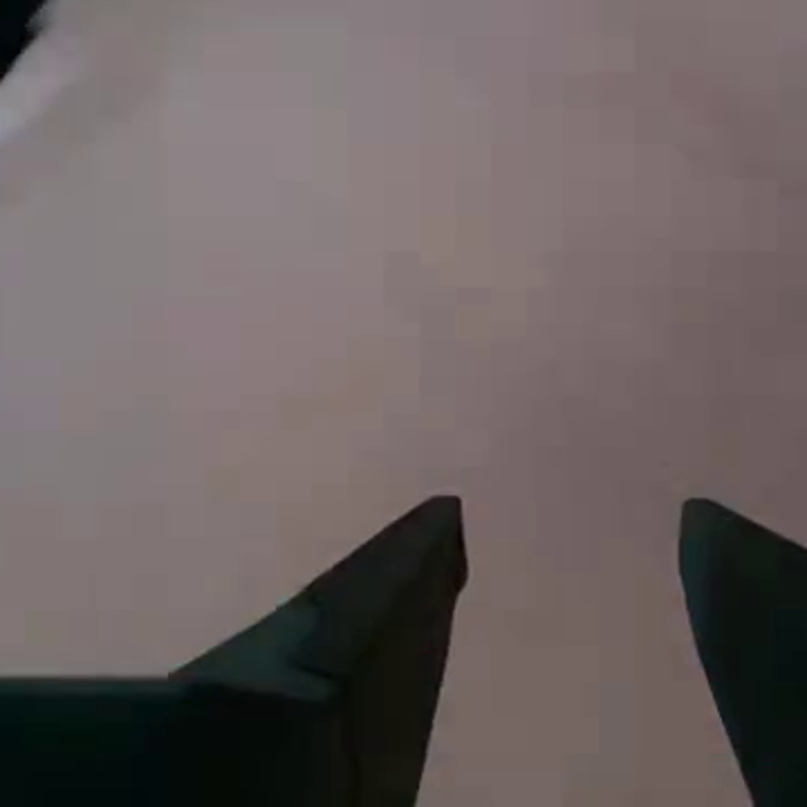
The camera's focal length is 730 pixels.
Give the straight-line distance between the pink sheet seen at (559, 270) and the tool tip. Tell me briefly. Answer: approx 5.7 cm
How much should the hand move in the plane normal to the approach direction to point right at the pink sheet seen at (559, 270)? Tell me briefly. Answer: Go 0.2 cm right and 3.3 cm up.
